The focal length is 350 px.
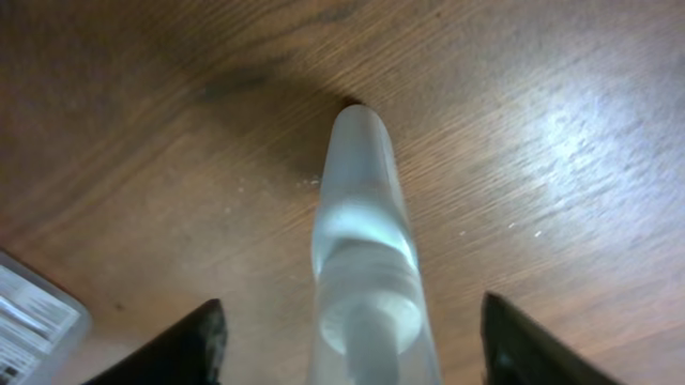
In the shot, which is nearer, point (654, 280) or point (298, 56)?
point (298, 56)

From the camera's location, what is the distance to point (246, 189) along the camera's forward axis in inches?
7.86

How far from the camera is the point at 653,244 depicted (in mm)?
209

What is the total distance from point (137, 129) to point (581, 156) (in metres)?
0.238

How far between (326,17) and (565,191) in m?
0.159

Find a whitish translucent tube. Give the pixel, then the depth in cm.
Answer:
(364,235), 9.4 cm

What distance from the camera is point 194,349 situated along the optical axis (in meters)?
0.076

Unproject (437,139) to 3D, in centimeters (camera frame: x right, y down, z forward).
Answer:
(5.1, -2.7, 18.2)

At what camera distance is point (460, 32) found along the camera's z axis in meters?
0.158

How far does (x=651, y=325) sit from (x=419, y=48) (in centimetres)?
25.5

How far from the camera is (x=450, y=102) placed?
173 millimetres

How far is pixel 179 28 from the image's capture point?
16.1 cm

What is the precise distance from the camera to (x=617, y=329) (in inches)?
9.61

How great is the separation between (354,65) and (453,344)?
21.1 cm

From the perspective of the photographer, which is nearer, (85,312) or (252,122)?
(252,122)

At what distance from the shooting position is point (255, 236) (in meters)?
0.215

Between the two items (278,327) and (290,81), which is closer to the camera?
(290,81)

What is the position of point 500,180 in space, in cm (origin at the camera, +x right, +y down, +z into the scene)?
(8.9, -0.6, 19.2)
